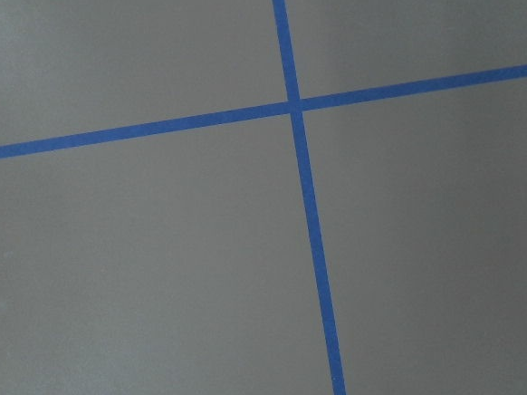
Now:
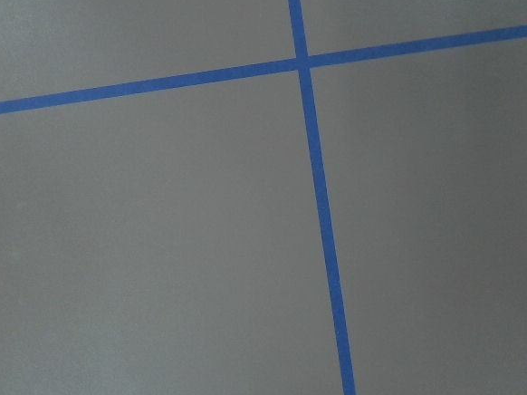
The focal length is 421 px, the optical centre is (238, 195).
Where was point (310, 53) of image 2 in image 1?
[302, 97]
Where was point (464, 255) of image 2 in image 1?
[460, 298]
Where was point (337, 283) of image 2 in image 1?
[333, 328]
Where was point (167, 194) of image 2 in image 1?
[158, 241]
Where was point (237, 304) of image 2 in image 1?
[232, 352]
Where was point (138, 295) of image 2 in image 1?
[131, 345]
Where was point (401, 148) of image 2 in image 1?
[396, 191]
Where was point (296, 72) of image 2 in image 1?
[288, 115]
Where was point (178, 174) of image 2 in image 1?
[170, 221]
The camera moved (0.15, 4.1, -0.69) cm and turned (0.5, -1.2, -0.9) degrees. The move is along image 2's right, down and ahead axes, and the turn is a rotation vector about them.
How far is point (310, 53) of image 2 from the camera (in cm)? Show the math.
Match in image 1: (302, 97)
Lens distortion: small
Corrected for the turn = (302, 97) rotated by (-0.5, 1.2, 0.9) degrees = (312, 102)
Disparity in y = 102 - 53 = 49 px
Pixels from centre = 102 - 195 = -93 px
Depth = (focal length × move down - pixels from centre × move ahead) / disparity = (421 × 4.1 - (-93) × (-0.69)) / 49 = (1726.1 - 64.17) / 49 = 1661.93 / 49 = 33.9 cm
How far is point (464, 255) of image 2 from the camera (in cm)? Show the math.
Match in image 1: (460, 298)
Lens distortion: small
Corrected for the turn = (460, 298) rotated by (-0.5, 1.2, 0.9) degrees = (470, 307)
Disparity in y = 307 - 255 = 52 px
Pixels from centre = 307 - 195 = 112 px
Depth = (focal length × move down - pixels from centre × move ahead) / disparity = (421 × 4.1 - 112 × (-0.69)) / 52 = (1726.1 - (-77.28)) / 52 = 1803.38 / 52 = 34.7 cm
